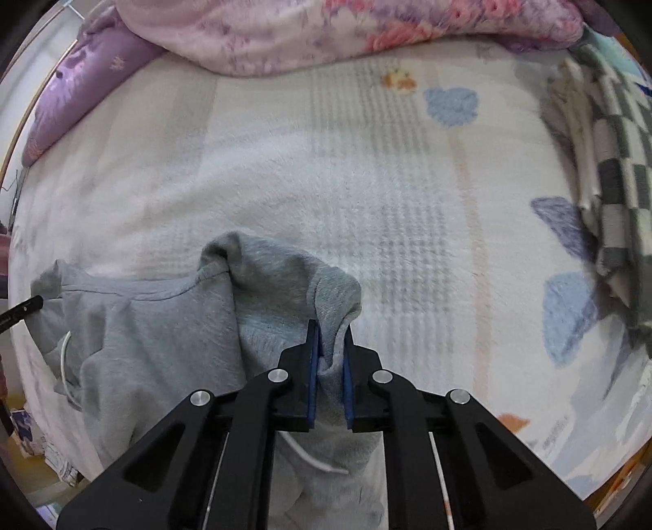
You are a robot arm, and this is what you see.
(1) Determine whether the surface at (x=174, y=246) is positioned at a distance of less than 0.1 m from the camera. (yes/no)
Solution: no
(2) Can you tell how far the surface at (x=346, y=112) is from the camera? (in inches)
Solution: 8.2 in from the camera.
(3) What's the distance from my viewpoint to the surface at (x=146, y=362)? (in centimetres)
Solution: Roughly 13.9 cm from the viewpoint.
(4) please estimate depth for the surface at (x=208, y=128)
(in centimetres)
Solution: 22.6 cm or so.
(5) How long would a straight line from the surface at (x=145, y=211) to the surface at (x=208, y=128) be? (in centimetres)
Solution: 11.4 cm or so.
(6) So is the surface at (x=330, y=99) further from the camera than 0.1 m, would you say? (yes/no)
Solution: yes
